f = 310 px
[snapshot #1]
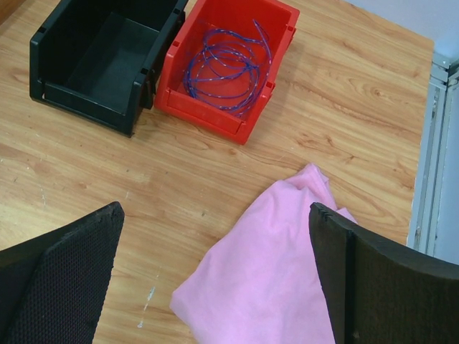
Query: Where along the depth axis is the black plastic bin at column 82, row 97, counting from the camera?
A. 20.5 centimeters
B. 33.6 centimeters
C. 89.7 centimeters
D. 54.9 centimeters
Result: B.
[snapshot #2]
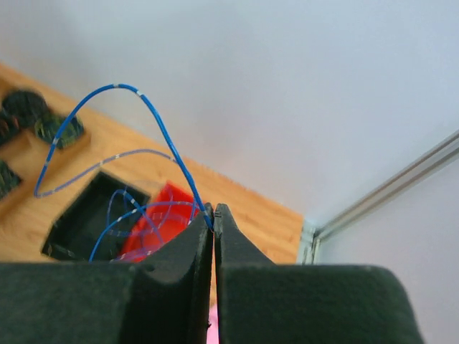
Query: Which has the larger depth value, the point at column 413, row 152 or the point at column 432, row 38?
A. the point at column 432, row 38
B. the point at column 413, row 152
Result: B.
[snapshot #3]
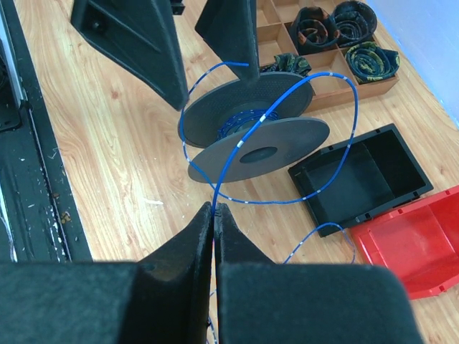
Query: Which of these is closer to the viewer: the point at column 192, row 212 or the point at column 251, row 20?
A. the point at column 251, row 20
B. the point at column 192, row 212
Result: A.
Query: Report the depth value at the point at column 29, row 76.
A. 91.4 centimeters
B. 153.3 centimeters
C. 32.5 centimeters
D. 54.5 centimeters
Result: D.
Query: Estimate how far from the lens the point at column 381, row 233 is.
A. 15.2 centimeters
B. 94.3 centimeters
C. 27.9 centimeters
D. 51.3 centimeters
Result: D.
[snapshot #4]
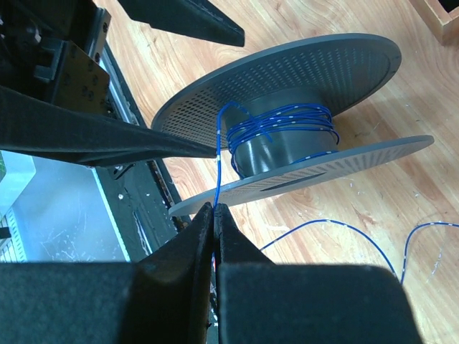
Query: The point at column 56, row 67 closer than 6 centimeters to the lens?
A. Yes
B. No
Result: B.
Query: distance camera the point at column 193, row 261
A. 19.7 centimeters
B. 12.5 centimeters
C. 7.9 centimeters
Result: C.
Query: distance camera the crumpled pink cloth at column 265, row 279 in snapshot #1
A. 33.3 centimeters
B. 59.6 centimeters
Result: A.
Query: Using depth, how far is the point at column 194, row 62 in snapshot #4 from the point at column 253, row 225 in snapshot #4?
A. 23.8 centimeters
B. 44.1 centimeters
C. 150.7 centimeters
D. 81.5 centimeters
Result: A.
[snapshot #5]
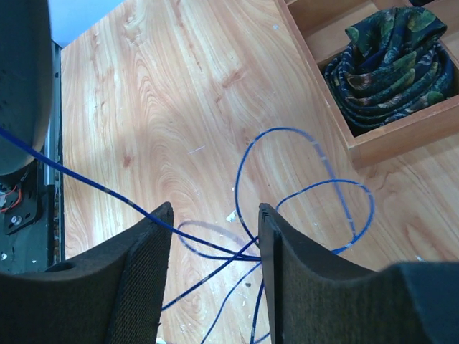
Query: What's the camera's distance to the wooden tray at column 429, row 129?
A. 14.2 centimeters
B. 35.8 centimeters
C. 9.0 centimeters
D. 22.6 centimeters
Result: D.
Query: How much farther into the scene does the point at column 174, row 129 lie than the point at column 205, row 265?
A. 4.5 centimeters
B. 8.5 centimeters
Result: B.
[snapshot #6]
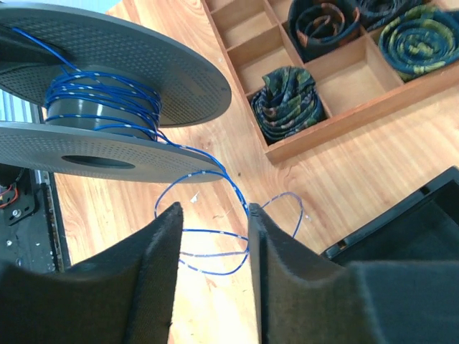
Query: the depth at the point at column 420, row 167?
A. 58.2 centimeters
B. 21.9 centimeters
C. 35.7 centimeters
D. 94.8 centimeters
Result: C.
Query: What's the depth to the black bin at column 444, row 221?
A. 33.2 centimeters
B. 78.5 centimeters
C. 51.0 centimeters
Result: A.
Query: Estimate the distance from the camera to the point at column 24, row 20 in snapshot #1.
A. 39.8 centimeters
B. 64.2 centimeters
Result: A.
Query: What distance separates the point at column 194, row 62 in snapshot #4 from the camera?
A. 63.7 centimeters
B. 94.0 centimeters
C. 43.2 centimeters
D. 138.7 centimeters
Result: C.
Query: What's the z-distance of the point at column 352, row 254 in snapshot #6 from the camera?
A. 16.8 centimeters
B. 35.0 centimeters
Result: B.
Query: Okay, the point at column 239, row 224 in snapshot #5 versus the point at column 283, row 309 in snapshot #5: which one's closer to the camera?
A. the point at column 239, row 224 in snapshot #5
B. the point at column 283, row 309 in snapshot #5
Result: B.
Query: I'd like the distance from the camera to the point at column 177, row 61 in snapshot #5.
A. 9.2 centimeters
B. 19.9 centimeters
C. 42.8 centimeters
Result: C.
